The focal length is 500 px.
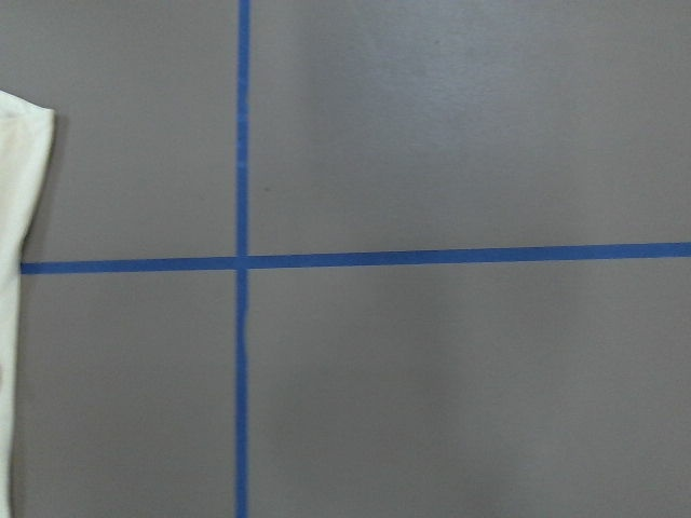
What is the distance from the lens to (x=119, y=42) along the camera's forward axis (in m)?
0.429

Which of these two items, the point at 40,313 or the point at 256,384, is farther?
the point at 40,313

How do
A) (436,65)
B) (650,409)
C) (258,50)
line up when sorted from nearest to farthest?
(650,409), (436,65), (258,50)

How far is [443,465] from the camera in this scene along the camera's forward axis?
13.99 inches

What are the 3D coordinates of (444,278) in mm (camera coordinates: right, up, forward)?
(72, -16, 367)

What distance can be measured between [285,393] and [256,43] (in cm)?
28.1

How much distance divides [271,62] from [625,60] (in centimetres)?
26.8

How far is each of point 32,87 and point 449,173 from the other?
14.57 inches

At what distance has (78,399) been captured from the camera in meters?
0.403

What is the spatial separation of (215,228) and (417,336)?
0.179 metres

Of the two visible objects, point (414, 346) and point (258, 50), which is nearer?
point (414, 346)

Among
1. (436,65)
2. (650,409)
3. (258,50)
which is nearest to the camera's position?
(650,409)

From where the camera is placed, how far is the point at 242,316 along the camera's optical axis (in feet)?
1.274

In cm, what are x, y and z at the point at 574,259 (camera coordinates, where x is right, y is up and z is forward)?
(16.2, -0.2, 35.4)

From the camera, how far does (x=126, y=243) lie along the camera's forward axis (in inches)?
16.13

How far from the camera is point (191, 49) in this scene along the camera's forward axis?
1.370 ft

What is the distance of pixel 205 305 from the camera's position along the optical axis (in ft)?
1.291

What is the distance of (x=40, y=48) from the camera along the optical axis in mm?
442

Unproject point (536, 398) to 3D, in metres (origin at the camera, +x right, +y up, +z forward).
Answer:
(0.133, -0.099, 0.350)

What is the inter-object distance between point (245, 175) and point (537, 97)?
0.230 meters

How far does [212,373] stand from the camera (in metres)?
0.388

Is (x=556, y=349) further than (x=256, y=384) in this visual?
No

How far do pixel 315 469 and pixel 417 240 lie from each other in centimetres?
18.6
